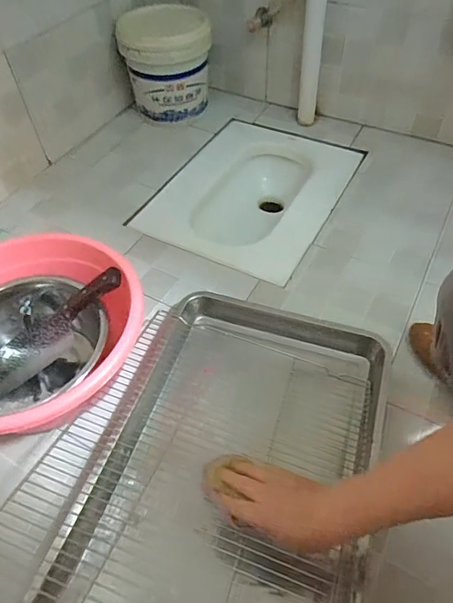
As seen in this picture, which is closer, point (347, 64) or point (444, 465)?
point (444, 465)

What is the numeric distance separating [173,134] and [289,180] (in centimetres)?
37.5

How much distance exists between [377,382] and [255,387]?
0.681 ft

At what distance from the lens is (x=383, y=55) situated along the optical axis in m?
1.13

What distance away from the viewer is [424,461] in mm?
396

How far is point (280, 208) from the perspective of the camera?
127.6 cm

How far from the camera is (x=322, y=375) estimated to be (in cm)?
78.0

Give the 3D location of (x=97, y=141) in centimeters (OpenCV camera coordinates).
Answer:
(-37.0, -45.8, 126.8)

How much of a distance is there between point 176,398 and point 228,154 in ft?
2.49

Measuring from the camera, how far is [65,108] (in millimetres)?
1229

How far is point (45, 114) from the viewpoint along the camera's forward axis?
4.006 feet

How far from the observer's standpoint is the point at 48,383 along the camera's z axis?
2.530 feet

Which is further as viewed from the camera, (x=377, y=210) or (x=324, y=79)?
(x=324, y=79)

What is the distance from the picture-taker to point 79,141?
4.164ft

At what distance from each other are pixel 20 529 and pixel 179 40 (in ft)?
3.70

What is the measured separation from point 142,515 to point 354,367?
1.368 ft

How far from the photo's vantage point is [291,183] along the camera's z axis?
49.15 inches

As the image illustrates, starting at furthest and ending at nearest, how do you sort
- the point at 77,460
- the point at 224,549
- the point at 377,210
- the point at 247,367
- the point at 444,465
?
1. the point at 377,210
2. the point at 247,367
3. the point at 77,460
4. the point at 224,549
5. the point at 444,465

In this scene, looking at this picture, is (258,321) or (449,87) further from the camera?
(449,87)

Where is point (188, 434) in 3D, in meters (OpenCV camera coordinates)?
(-0.064, 0.222, 0.749)

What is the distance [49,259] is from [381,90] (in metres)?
1.00

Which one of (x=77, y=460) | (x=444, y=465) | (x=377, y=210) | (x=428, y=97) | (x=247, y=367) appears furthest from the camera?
(x=428, y=97)

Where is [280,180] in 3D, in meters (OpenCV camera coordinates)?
(0.154, -0.343, 1.250)
